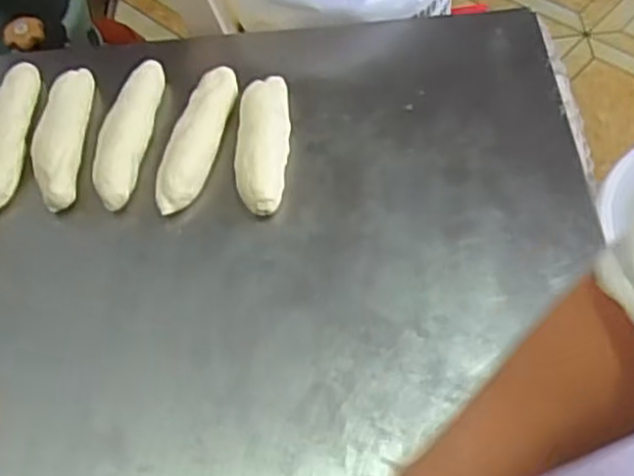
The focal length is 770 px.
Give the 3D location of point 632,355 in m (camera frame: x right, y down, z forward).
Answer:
(0.152, 0.056, 0.371)

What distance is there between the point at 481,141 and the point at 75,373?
1.249 feet

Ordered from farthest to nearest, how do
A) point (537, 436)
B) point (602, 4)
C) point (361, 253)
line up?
point (602, 4)
point (361, 253)
point (537, 436)

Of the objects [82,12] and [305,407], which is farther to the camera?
[82,12]

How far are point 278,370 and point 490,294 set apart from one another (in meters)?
0.170

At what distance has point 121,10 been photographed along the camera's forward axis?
206.9 centimetres

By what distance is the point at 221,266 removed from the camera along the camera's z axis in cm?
61.6

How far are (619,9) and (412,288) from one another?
4.974 ft

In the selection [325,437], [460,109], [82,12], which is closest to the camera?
[325,437]

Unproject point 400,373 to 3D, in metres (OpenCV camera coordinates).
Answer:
(0.060, 0.097, 0.552)

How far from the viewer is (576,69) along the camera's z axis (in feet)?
5.682

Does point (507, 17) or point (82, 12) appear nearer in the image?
point (507, 17)

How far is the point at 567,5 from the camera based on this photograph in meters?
1.896

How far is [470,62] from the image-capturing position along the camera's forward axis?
72.4 cm

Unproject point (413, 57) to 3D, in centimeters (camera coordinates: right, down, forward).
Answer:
(9.3, -17.4, 73.9)

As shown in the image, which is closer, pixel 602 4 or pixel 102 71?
pixel 102 71

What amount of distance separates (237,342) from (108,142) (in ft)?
0.735

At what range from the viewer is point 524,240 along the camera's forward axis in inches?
23.72

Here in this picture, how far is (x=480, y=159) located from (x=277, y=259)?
0.632ft

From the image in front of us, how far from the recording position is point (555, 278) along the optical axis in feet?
1.917

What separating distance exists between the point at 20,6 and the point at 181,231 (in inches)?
23.49

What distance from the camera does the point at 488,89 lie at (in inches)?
27.83

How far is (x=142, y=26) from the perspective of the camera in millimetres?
2066
